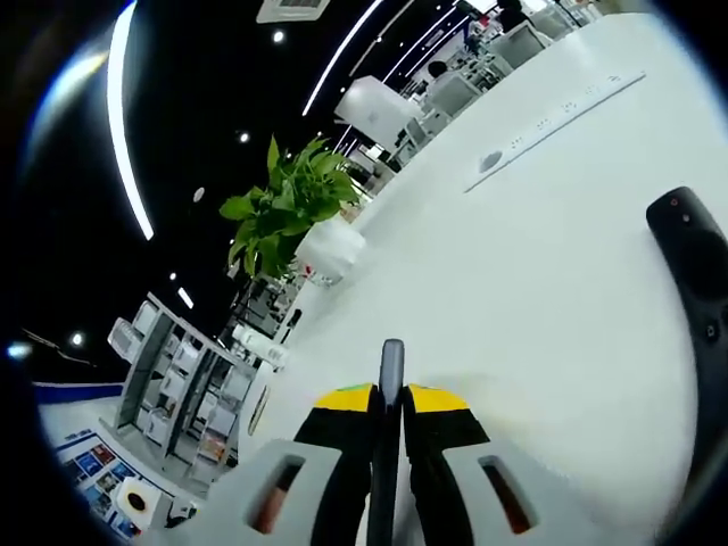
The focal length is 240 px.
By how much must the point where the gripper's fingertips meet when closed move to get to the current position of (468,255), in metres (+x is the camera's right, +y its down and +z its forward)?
(0.059, -0.075, 0.064)

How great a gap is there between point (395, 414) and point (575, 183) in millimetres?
183

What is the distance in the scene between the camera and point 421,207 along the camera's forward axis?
0.383 metres

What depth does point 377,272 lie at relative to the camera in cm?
37.3

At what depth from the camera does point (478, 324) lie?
0.139 meters

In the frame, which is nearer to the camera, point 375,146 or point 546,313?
point 546,313

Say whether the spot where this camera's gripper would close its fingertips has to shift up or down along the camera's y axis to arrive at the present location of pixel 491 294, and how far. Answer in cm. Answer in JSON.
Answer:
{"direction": "up", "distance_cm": 4.5}

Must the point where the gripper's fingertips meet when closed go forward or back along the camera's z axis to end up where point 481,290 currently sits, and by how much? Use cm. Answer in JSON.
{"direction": "forward", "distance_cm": 2.6}

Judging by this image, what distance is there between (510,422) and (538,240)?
10.9 cm

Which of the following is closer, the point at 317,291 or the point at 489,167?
the point at 489,167

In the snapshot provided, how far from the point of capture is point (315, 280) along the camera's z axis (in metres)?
0.654

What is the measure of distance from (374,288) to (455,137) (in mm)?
439

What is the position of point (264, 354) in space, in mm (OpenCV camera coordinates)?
(-316, 200, 552)

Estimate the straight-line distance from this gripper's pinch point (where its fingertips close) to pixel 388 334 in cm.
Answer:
9.9

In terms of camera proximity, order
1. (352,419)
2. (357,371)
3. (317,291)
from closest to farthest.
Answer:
(352,419)
(357,371)
(317,291)

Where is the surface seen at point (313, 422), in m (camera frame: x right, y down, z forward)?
(-0.024, 0.049, 0.068)

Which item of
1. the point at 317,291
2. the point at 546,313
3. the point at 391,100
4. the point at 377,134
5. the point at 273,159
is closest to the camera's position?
the point at 546,313

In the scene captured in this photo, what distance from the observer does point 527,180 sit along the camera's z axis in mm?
171

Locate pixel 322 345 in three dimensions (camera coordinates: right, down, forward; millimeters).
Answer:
(-107, 115, 392)

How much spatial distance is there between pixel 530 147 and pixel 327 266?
0.477 meters

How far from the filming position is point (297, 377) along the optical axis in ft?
1.347

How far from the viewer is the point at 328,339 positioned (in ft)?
1.259

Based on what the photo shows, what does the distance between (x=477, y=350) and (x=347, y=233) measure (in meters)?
0.475

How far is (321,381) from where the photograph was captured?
0.296 metres

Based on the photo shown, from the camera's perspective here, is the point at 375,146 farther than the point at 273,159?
Yes

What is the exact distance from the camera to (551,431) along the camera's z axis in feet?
0.206

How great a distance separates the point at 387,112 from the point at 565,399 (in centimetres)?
571.9
